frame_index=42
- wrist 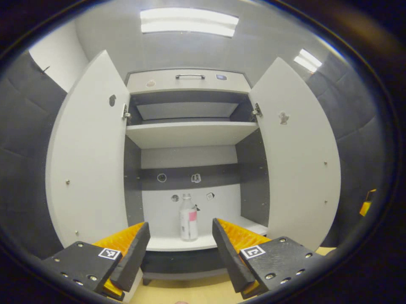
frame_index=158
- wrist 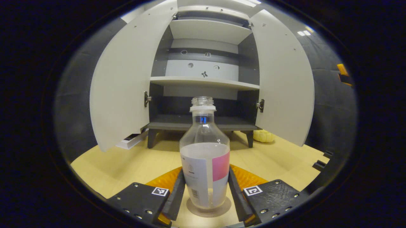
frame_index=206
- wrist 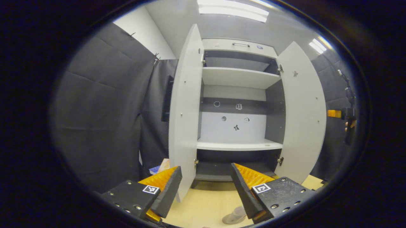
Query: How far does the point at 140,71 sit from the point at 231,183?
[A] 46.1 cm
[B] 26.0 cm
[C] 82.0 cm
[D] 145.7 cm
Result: [D]
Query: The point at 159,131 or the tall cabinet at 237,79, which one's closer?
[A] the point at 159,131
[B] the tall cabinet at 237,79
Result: [B]
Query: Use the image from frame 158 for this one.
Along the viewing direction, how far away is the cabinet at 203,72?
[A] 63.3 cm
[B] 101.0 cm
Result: [A]
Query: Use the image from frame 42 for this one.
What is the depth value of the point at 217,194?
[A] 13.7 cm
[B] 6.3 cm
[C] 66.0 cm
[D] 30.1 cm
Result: [C]
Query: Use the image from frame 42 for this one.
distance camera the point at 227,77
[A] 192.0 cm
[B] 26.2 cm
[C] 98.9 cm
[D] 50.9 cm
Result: [D]
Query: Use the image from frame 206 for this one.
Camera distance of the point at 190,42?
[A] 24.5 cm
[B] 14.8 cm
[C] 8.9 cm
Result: [A]
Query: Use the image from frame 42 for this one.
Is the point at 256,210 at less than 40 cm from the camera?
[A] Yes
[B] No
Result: [B]
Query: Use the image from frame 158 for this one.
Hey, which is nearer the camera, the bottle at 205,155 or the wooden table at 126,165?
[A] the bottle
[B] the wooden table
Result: [A]
